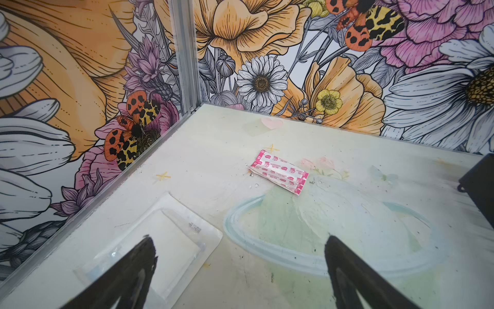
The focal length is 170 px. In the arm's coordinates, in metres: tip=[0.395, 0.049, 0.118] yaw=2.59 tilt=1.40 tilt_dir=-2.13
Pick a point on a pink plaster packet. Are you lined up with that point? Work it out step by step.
Pink plaster packet: at (270, 166)
Where the gripper would land if it went straight down: below the image
Offset right in the image ≈ 0.059 m
Offset up in the image ≈ 0.176 m
Image right, in the arm's axes = (cos(yaw), sin(yaw)) = (cos(2.59), sin(2.59)) = (-0.852, 0.524)
Image up, in the arm's axes = (-sin(yaw), cos(yaw)) = (-0.524, -0.852)
Move = offset right × image right + offset up × image up = 0.059 × (-0.852, 0.524) + 0.176 × (-0.524, -0.852) = (-0.142, -0.119) m
New position = tip + move = (0.395, 0.049) + (-0.142, -0.119) = (0.253, -0.070) m
Distance to move = √((-0.142)² + (-0.119)²) = 0.185 m
Lined up (within 0.02 m)? 0.185 ≥ 0.02, so no
